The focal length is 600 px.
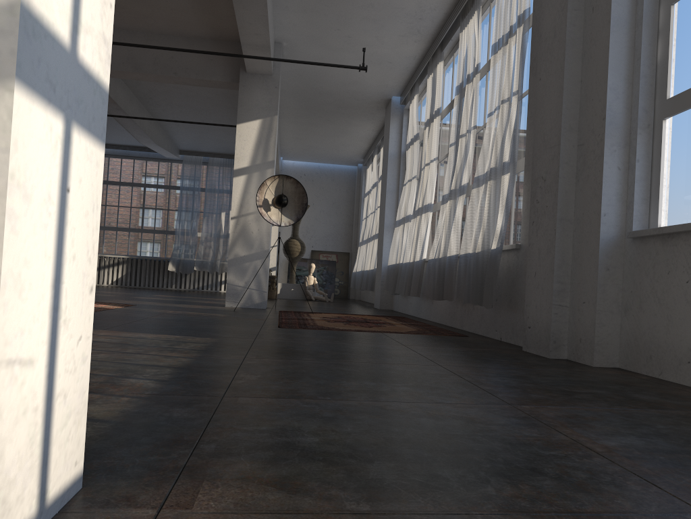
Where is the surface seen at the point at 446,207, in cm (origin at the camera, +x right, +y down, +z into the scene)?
(90, -78, 717)

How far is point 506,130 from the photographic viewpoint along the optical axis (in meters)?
5.55

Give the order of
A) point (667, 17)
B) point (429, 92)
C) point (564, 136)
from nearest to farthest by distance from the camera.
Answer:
point (667, 17) → point (564, 136) → point (429, 92)

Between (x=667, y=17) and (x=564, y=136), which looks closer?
(x=667, y=17)

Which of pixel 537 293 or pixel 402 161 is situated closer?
pixel 537 293

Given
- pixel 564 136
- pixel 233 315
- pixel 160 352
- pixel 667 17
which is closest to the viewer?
pixel 160 352

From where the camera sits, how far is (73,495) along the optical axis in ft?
3.77

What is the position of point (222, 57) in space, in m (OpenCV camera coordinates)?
(-2.23, -3.21, 8.96)

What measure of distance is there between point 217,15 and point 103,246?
10.8m

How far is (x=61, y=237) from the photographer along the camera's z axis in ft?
3.30

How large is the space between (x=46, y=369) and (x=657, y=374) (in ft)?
10.8

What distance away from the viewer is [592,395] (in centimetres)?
268

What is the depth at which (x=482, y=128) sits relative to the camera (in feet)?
22.0

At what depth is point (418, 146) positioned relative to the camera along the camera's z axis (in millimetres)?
9785

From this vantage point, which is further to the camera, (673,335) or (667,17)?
(667,17)

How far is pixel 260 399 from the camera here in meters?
2.17

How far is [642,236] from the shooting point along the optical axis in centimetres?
363

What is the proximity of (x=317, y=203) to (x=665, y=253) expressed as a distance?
14.9 m

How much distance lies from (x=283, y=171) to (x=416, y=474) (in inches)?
666

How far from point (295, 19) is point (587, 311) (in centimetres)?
607

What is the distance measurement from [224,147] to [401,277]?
9.22m

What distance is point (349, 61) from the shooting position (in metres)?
9.50

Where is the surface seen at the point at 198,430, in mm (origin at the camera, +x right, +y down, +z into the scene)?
(-486, 445, 1689)
